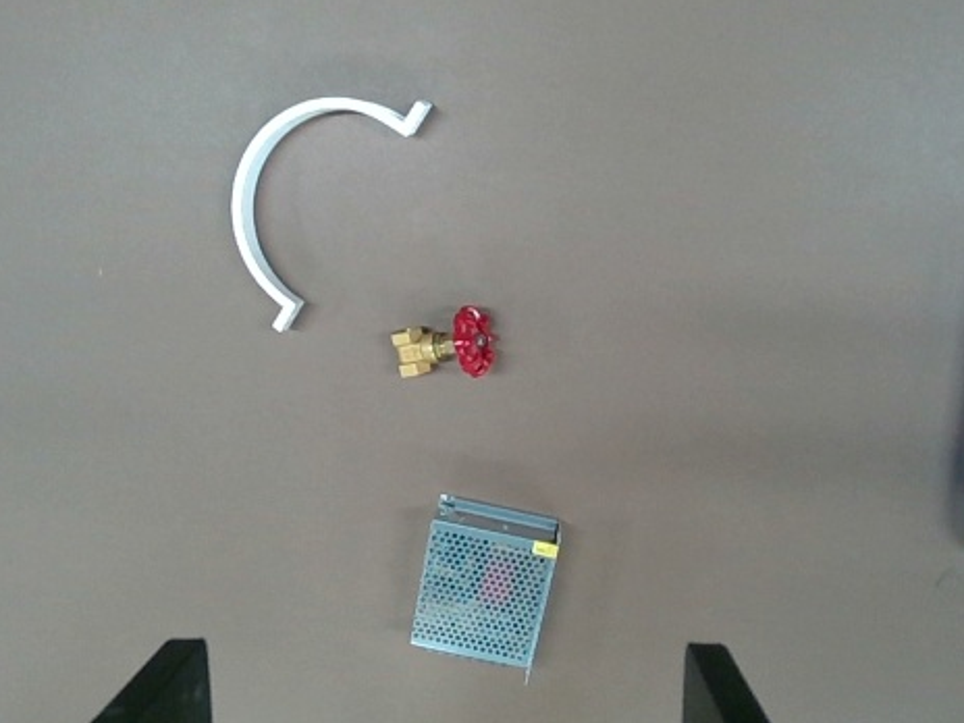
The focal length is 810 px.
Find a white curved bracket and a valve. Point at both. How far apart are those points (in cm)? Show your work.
White curved bracket: at (331, 104), depth ≈ 57.3 cm
Valve: at (422, 347), depth ≈ 59.9 cm
Difference across the image ≈ 18.4 cm
Depth difference = 59.9 − 57.3 = 2.6 cm
Distance = √(difference across the image² + depth difference²) = √(18.4² + 2.6²) = 18.6 cm
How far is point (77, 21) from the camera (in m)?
0.589
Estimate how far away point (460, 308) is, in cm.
61.4
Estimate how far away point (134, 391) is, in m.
0.649
